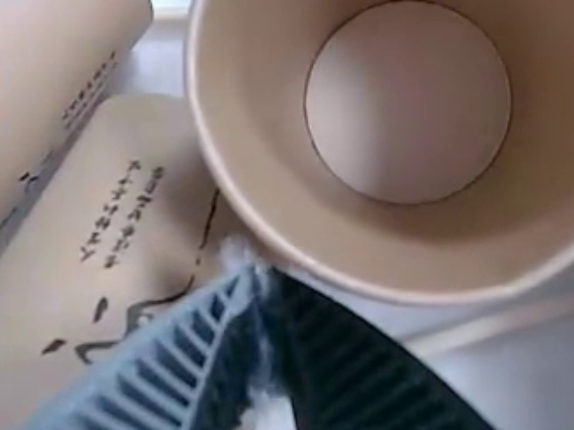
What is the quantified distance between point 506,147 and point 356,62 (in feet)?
0.140

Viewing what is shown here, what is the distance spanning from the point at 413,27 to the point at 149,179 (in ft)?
0.283

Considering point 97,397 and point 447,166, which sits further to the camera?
point 447,166

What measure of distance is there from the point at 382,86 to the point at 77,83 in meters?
0.073

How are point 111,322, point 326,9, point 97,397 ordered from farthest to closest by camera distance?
point 326,9, point 111,322, point 97,397

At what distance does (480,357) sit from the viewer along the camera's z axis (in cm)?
18.3

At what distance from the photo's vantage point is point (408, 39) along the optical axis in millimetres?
197

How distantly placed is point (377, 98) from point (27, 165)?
8.4 centimetres

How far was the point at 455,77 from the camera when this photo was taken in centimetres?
19.3

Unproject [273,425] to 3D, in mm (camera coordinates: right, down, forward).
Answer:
(-3, 47, 183)

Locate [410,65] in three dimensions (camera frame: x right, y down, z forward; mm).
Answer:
(31, -37, 195)

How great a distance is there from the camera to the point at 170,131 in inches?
6.00

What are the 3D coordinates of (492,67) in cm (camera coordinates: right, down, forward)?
(5.0, -3.6, 19.2)

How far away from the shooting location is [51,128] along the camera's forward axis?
180 mm

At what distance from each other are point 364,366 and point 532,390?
85 millimetres

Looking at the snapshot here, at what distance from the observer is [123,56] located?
197mm

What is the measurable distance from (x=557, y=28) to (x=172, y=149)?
0.076 meters

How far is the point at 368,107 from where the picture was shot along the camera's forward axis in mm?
195

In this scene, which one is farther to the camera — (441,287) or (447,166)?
(447,166)

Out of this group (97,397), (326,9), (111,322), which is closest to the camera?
(97,397)

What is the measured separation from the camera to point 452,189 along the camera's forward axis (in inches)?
7.41

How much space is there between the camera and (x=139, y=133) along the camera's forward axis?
152mm

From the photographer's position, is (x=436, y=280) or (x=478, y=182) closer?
(x=436, y=280)
